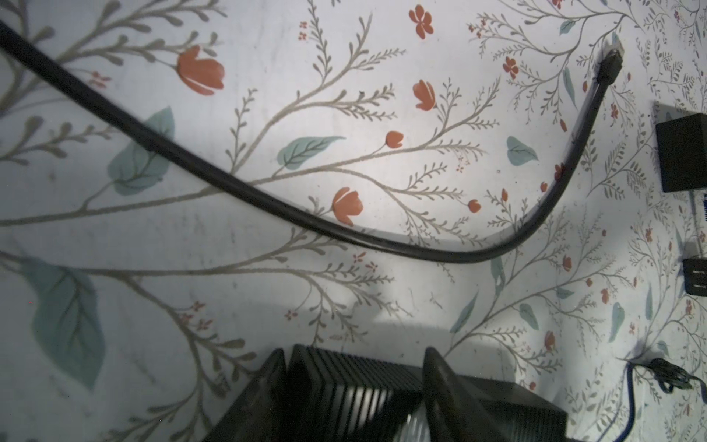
Input: Of the surface at 424,299 and the surface at 232,385, which has the smaller depth?
Output: surface at 232,385
Input: Of the surface at 258,30 and the surface at 558,44, which has the smaller depth?
Output: surface at 258,30
Input: Of the surface at 511,241 and the surface at 301,50, which has the smaller depth?
Output: surface at 301,50
Input: What distance is the surface at 282,84 from the camera at in m? Digits only.
Output: 0.105
